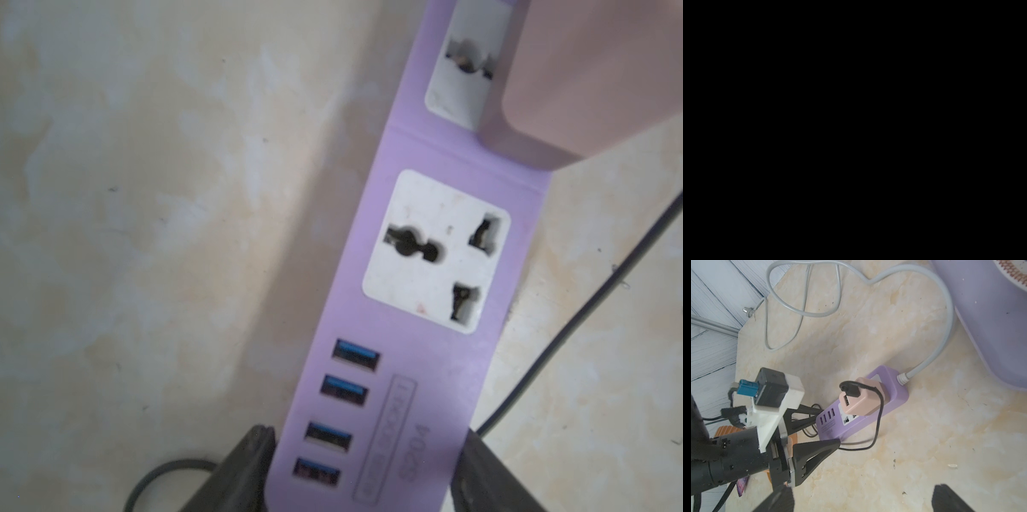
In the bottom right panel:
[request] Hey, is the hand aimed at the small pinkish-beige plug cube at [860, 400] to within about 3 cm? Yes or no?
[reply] Yes.
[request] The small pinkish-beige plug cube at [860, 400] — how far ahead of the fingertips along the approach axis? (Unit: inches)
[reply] Around 3.8 in.
